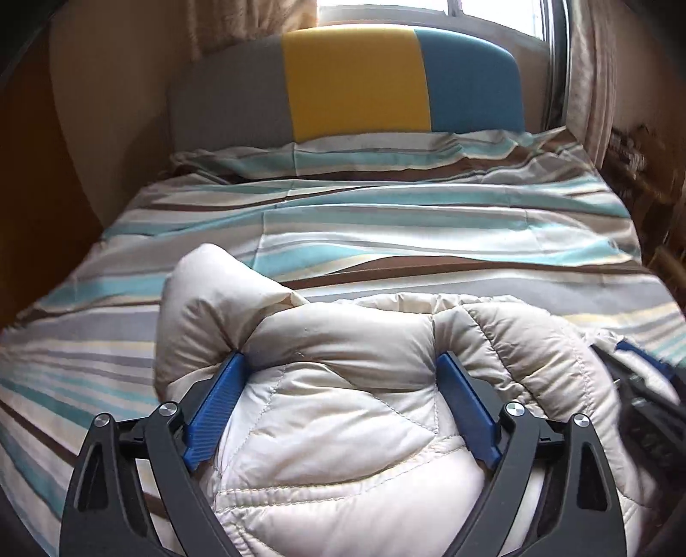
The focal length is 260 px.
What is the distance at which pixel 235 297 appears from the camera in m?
0.108

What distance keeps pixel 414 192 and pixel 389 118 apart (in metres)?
0.328

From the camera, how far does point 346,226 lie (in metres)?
0.359

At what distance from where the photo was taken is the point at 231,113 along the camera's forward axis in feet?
1.826

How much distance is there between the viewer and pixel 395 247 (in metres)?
0.331

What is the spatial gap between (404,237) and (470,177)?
0.348 metres

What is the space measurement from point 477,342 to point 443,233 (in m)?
0.277

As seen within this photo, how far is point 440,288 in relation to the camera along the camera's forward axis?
21.4 centimetres

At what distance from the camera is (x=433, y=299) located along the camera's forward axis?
0.121 metres

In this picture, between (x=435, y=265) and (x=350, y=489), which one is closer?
(x=350, y=489)

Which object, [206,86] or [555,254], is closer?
[555,254]

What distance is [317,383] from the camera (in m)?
0.096

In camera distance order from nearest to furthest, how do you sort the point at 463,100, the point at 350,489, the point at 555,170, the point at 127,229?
the point at 350,489 < the point at 127,229 < the point at 555,170 < the point at 463,100

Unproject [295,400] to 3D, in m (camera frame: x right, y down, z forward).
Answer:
(-0.018, 0.042, 0.091)

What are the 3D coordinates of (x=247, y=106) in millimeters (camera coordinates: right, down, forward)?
(-256, -478, 553)

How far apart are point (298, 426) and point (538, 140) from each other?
0.856 meters

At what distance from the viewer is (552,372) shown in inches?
3.13

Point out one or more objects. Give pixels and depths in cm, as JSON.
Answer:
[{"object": "striped duvet", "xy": [386, 240], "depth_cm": 34.2}, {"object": "cream quilted puffer jacket", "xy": [343, 429], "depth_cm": 8.1}]
